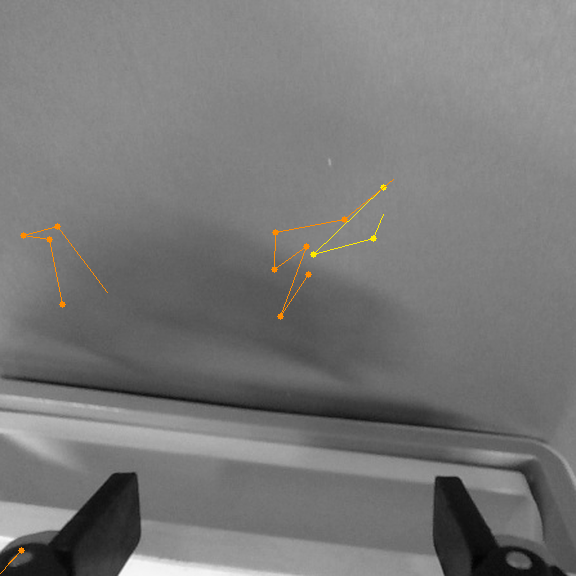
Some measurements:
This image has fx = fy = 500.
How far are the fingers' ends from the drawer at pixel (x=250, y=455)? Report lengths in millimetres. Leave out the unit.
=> 53
